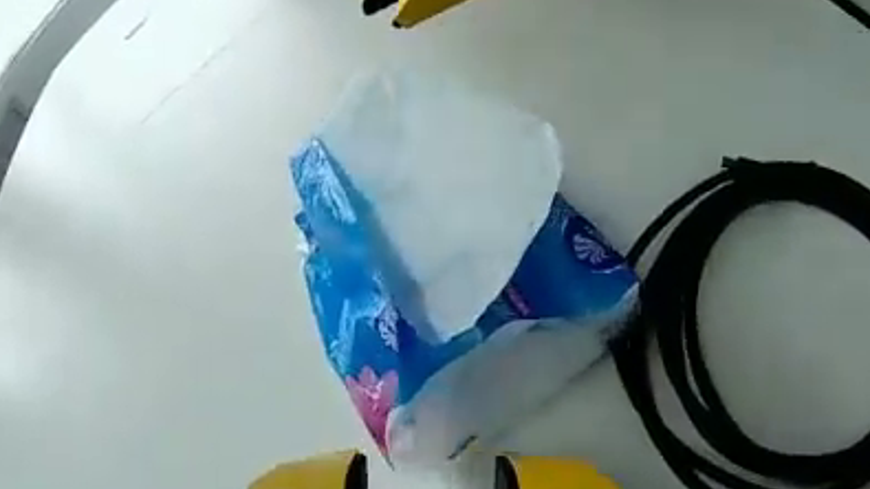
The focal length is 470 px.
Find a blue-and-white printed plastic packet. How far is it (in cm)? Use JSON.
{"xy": [468, 291], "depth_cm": 11.8}
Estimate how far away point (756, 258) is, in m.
0.150
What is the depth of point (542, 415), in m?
0.157
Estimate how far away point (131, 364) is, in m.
0.255
